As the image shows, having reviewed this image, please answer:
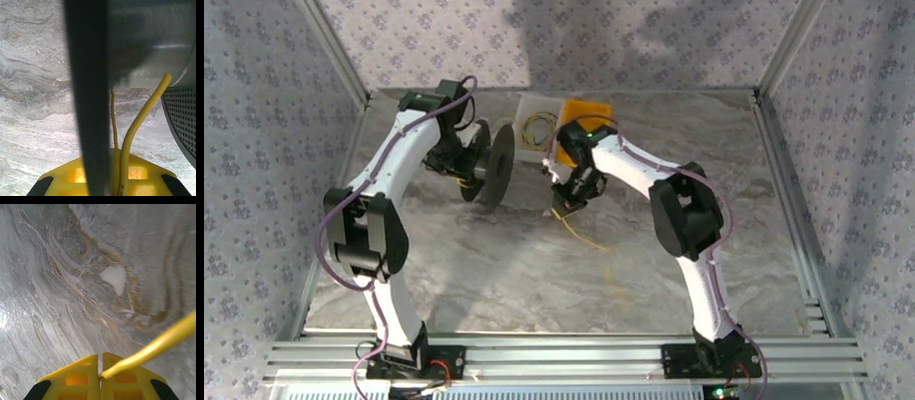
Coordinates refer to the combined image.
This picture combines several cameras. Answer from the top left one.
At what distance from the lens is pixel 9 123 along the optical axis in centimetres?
24.6

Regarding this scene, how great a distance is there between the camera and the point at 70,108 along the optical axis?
0.23m

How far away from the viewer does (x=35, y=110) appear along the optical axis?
0.776 ft

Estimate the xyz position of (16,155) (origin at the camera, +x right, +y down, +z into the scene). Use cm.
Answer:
(-13.5, 9.5, 26.7)

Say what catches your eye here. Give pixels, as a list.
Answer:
- yellow cord (134, 126)

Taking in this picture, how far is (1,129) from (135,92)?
0.690ft

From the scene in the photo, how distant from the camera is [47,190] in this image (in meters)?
0.06

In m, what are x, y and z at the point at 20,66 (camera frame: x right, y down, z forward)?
(-0.104, -0.043, 0.216)

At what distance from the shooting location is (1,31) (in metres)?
0.20

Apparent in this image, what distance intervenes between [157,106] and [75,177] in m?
0.18

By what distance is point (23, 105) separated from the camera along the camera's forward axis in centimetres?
23.5

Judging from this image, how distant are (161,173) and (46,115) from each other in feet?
0.67

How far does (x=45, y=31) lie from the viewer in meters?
0.20

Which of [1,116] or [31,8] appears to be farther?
[1,116]

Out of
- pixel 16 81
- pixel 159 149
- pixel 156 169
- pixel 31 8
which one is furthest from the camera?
pixel 159 149

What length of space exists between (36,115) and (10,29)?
119mm

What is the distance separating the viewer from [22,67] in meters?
0.22

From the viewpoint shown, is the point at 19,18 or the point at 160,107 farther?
the point at 160,107
